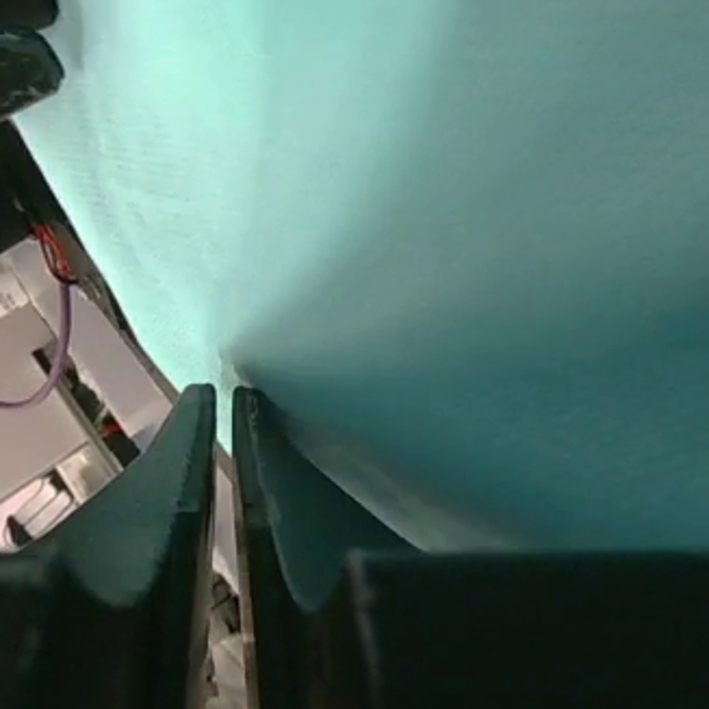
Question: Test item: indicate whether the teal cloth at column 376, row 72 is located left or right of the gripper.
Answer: right

